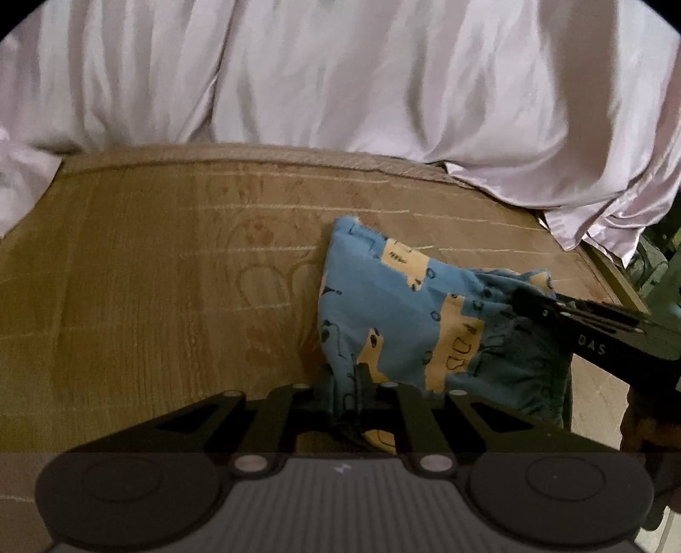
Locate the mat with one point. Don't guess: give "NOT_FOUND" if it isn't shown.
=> column 149, row 298
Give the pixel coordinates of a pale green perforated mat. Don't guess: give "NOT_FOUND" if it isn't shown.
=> NOT_FOUND
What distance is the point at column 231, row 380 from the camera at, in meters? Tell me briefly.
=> 0.180 m or so.
